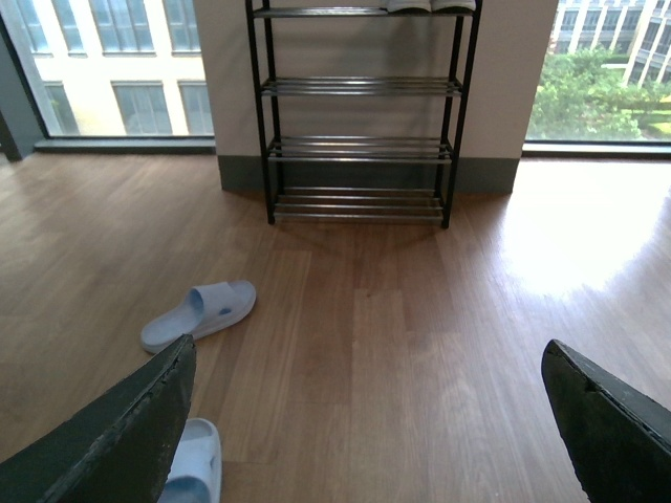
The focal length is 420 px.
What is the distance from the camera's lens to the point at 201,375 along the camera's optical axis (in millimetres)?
741

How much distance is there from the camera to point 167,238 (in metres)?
1.160

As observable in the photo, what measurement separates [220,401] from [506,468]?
1.484ft

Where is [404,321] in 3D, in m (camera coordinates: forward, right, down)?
(0.856, 0.140, 0.133)

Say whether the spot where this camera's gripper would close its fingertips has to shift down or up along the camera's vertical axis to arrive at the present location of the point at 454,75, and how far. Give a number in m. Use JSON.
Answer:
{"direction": "up", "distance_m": 0.526}

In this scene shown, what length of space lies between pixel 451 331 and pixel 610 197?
35.93 inches

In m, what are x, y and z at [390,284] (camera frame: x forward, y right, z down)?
(0.963, 0.126, 0.064)

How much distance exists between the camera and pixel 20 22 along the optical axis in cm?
156.3

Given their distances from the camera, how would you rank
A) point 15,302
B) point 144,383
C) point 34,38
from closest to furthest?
point 144,383, point 15,302, point 34,38

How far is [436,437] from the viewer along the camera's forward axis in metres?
0.636

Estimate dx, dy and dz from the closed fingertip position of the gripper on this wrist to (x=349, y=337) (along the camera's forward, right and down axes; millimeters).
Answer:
(717, 19, 137)

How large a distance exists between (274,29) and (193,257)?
65.3 cm

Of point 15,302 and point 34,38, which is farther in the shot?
point 34,38

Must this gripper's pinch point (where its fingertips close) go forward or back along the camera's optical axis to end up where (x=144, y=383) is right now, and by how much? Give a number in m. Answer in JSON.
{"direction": "back", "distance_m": 0.022}

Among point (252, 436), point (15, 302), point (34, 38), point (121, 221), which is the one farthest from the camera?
point (34, 38)

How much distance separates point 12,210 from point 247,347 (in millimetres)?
1063

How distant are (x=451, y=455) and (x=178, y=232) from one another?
0.921 metres

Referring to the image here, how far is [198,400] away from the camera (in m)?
0.696

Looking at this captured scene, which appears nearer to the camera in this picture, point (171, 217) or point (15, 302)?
point (15, 302)

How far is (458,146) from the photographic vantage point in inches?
44.02

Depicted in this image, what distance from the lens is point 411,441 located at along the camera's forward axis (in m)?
0.632

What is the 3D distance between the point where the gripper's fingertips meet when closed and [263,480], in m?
0.576

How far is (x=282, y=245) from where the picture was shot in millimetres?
1116

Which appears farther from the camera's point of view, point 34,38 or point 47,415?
point 34,38

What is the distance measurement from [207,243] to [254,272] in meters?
0.207

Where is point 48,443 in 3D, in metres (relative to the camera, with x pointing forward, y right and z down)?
(0.064, -0.045, 0.029)

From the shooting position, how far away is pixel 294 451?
2.036ft
